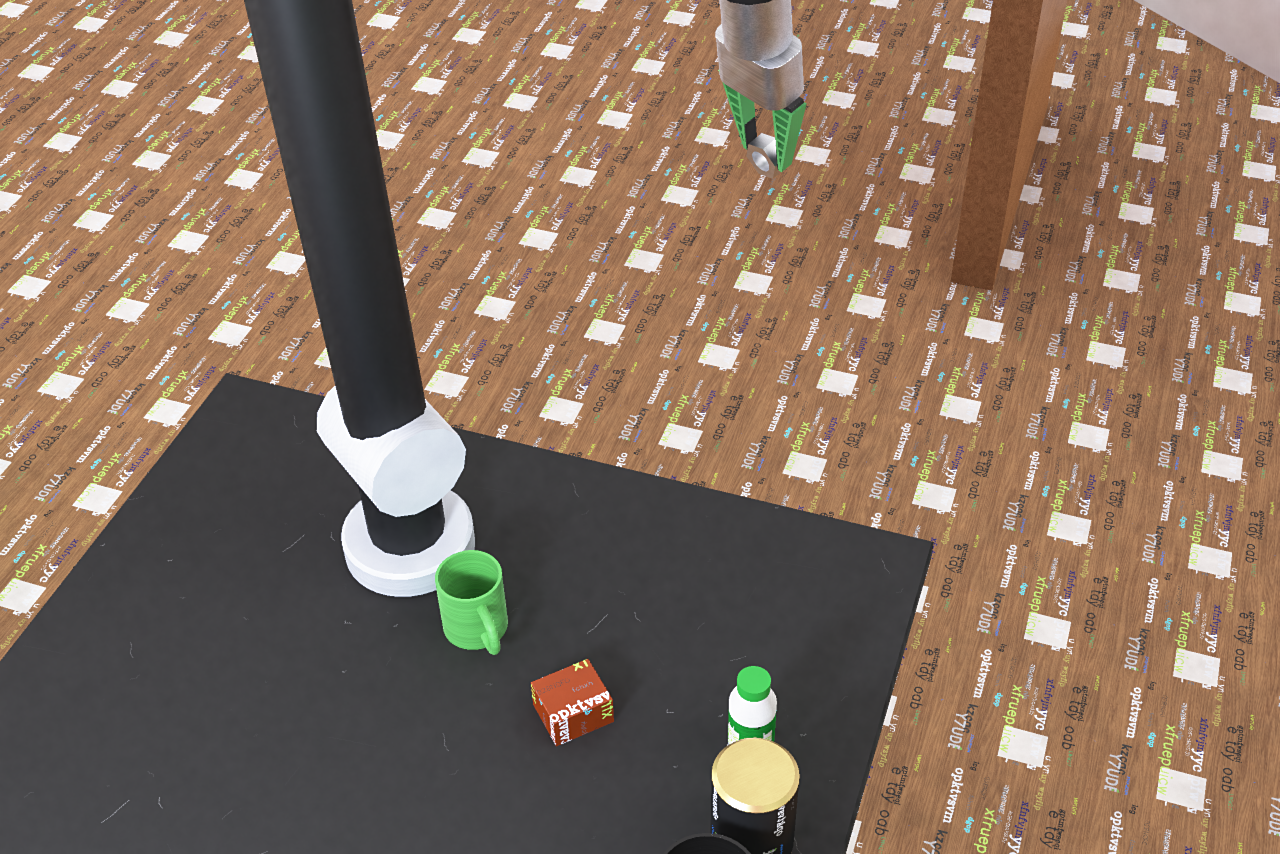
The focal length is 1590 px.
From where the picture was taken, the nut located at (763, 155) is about 1.6 metres away.
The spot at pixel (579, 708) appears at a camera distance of 1.5 metres.
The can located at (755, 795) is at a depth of 1.3 metres.
